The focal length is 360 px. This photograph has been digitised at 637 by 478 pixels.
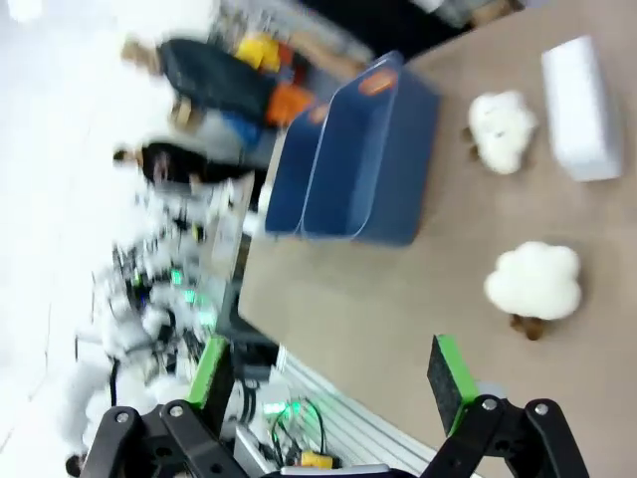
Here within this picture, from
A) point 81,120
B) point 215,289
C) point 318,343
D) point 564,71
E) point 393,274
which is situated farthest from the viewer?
point 81,120

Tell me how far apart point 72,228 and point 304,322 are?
3.664 m

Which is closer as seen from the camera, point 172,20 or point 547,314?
point 547,314

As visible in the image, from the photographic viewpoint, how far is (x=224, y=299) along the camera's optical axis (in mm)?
2013

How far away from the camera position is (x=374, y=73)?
536 mm

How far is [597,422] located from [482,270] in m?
0.219

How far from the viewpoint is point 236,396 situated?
93.2 cm

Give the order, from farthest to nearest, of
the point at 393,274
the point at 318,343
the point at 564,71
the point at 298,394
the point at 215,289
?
1. the point at 215,289
2. the point at 298,394
3. the point at 318,343
4. the point at 393,274
5. the point at 564,71

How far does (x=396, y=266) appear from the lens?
0.526 metres

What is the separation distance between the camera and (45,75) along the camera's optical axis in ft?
9.480

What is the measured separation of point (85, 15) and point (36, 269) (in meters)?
3.019

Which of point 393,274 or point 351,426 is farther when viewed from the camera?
point 351,426

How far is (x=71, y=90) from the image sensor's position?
10.158 ft

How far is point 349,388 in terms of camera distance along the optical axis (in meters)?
0.554

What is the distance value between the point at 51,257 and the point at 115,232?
32.02 inches

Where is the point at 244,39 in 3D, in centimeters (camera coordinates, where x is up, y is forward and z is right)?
(235.1, 358.5, -85.7)

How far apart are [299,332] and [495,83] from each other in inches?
23.41

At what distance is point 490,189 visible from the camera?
0.401m

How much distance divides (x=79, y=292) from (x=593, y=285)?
4.213 metres

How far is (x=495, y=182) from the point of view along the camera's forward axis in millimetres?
397

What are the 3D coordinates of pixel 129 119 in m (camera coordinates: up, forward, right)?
(1.435, 3.518, -2.146)

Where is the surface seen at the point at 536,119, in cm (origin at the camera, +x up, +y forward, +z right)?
(14.9, 35.2, 25.5)

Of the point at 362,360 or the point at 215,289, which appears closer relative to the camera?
the point at 362,360
